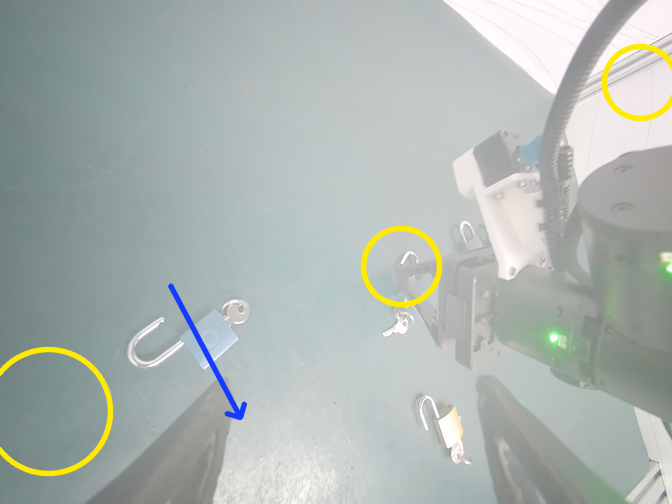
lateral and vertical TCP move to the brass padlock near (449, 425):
right: 9cm; down: 19cm
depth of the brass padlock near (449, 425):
28cm
